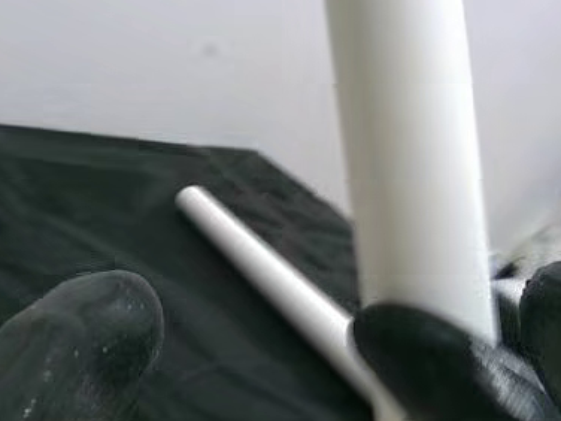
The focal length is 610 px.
Q1. What's the distance between point [396, 314] and the held leg at [402, 191]?
A1. ~2.6 centimetres.

Q2. How far is point [403, 61] from where the picture was taken?
A2. ~12.6 centimetres.

Q3. How far is the held leg at [402, 191] from where the picture was taken?
A3. ~12.9 centimetres.

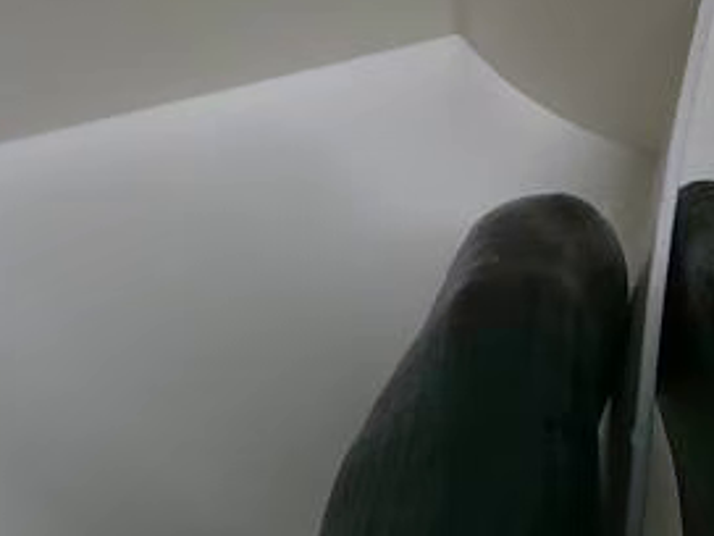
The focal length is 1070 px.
Q4. What's the distance between point [80, 253] and point [56, 53]?
A4. ~2.6 centimetres.

Q5. How far is point [568, 9] from where the picture was taken?
A5. ~12.3 centimetres.

Q6. How far is point [80, 253] from where the picture was taken?
A6. ~14.6 centimetres.

